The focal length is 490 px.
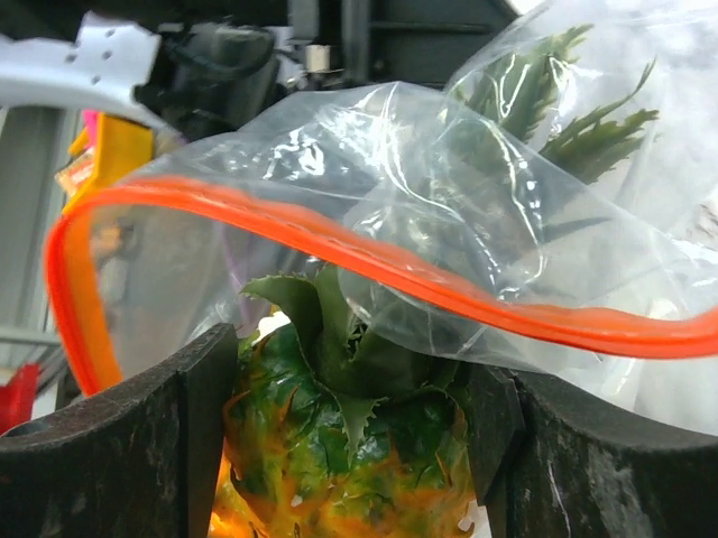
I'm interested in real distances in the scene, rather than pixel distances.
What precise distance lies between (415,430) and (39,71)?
14.63 inches

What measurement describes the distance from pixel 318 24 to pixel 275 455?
0.147 m

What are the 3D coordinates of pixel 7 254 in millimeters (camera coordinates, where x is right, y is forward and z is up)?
(-1499, 2087, 60)

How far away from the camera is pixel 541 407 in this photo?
0.080 metres

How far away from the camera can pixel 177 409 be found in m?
0.097

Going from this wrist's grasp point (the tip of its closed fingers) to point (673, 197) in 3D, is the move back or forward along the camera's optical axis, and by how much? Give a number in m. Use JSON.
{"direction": "forward", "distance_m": 0.066}

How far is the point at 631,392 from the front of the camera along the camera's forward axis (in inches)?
8.13

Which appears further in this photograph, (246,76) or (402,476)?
(246,76)

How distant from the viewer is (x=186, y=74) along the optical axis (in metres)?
0.311

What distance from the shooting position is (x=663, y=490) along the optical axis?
0.162 ft

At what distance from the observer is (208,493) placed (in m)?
0.114

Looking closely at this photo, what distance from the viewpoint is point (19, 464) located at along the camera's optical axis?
0.172 feet

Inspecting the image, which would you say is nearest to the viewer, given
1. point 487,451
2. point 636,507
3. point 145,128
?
point 636,507

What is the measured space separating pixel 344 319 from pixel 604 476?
0.074 metres

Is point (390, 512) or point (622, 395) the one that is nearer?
point (390, 512)

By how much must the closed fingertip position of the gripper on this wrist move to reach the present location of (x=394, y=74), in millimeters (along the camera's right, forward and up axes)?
(18, 50, 99)

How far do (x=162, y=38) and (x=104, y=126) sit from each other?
454mm

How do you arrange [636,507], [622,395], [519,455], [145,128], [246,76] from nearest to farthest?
[636,507]
[519,455]
[622,395]
[246,76]
[145,128]

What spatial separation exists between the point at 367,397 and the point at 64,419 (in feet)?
0.216

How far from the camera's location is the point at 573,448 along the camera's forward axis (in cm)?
6.4

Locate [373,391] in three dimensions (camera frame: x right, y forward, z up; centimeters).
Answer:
(0.4, 12.1, -3.1)

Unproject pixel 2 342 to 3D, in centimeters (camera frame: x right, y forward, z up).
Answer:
(-131.4, 180.3, -27.1)

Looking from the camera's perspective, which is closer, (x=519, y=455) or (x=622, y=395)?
(x=519, y=455)

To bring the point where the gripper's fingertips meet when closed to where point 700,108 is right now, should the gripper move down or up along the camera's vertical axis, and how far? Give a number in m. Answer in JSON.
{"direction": "up", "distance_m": 0.093}

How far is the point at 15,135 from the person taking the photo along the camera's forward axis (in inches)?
87.23

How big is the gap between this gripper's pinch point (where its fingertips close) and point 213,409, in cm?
4.7
